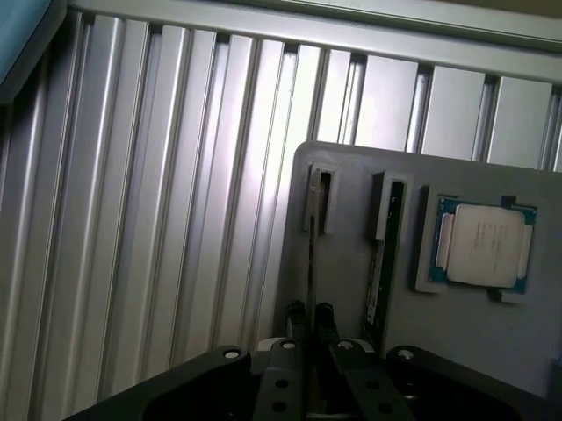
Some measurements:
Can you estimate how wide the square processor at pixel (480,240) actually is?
0.051 meters or so.

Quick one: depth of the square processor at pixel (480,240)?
The depth is 0.179 meters.

